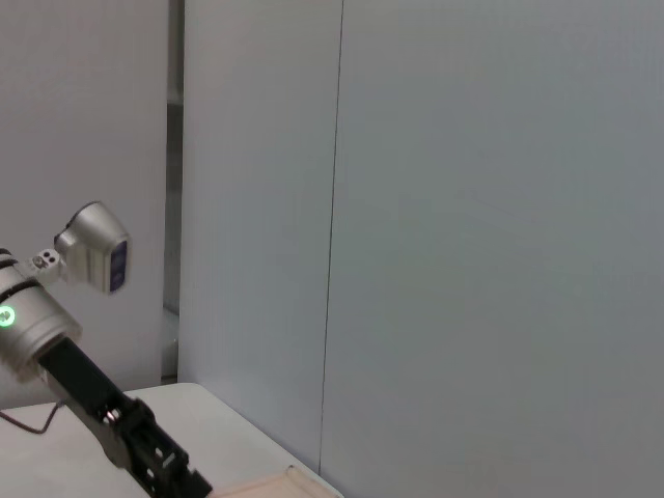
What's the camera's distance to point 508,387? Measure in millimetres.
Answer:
462
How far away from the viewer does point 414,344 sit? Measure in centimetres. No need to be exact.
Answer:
54
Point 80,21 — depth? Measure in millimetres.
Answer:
816
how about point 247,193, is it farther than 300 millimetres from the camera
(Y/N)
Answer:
Y
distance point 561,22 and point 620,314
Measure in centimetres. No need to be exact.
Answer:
19
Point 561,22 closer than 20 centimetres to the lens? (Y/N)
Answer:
N
